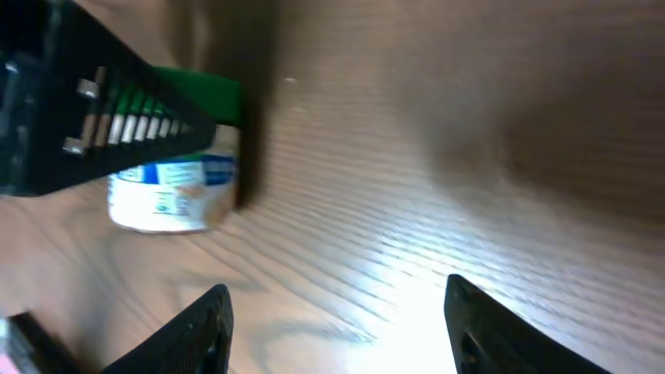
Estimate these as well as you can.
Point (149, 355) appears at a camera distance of 0.06 meters.
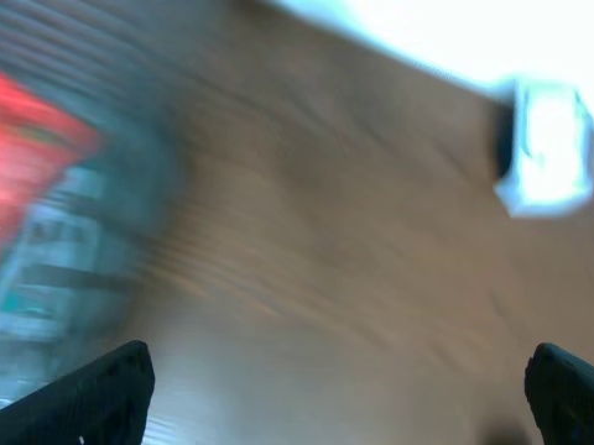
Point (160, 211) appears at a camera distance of 0.43 meters.
